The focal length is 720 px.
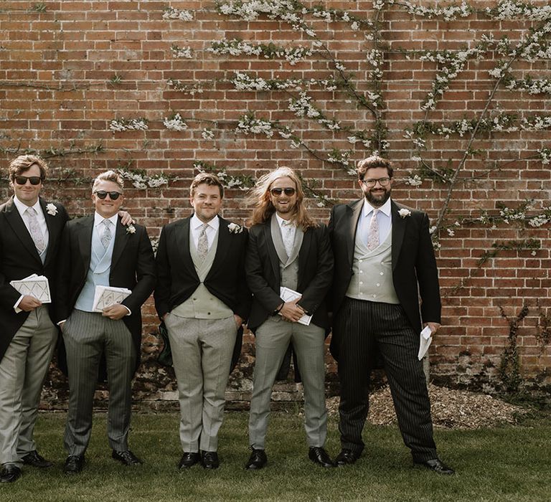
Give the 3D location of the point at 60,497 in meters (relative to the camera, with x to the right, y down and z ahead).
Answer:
(-1.31, 1.51, 4.42)

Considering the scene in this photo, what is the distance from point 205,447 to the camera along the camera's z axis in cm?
498

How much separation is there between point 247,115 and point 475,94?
82.3 inches

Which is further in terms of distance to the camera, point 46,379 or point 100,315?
point 46,379

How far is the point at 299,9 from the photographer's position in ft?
21.6

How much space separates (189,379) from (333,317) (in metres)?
1.09

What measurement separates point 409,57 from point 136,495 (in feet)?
14.5

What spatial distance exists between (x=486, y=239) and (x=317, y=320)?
2.39 meters

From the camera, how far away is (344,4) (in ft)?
21.6

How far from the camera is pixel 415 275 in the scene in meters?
4.99

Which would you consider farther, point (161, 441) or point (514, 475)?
point (161, 441)

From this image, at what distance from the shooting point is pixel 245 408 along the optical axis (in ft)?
22.1

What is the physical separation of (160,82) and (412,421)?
3.81 metres

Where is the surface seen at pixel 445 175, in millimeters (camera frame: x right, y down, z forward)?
(1546, -690, 6582)

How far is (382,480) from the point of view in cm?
470

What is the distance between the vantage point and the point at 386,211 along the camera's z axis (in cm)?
499

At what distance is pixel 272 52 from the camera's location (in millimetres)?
6613

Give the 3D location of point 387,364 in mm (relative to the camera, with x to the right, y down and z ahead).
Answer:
(773, 788, 5008)

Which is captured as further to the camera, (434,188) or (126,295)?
(434,188)

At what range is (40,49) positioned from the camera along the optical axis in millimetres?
6660

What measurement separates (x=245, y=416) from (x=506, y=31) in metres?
4.22
